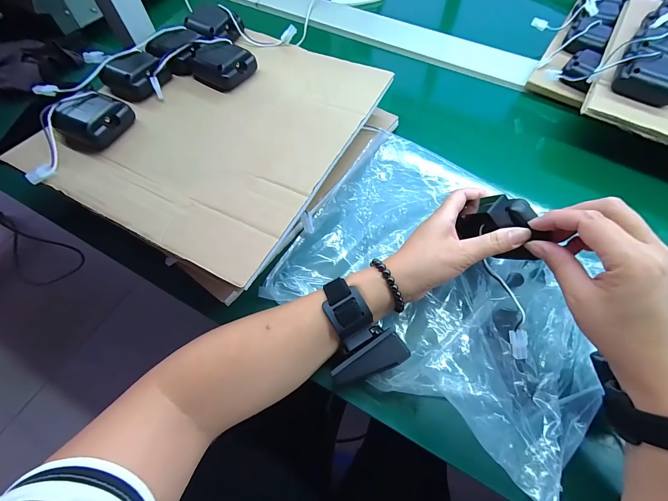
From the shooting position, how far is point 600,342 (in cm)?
21.8

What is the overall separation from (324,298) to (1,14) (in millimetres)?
737

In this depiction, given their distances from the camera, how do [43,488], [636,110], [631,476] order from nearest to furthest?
[43,488] → [631,476] → [636,110]

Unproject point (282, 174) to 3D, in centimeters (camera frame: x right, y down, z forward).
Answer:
(-5.8, -8.5, 33.5)

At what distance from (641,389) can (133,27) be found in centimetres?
65.4

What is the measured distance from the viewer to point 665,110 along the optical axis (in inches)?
15.12

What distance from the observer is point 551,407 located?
0.25m

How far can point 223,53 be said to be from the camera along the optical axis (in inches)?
15.43

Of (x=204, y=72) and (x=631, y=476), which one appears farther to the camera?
(x=204, y=72)

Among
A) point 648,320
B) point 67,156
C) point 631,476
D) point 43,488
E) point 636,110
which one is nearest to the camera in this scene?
point 43,488

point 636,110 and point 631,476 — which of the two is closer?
point 631,476

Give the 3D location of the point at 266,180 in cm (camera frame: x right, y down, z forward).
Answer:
(-7.5, -7.8, 33.5)

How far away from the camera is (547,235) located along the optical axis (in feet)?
0.86

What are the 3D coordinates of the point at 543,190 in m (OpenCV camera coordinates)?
(0.384, -0.109, 0.554)

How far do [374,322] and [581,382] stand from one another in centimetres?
21.0

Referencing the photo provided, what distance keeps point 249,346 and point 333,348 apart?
0.243 feet

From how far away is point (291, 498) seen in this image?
38.6 cm

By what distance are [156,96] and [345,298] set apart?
35.6cm

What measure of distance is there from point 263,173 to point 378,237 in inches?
5.97

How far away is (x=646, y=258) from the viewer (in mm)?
196

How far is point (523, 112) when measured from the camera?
1.713 ft

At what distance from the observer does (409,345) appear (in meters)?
0.30

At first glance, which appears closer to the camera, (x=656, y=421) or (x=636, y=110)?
(x=656, y=421)
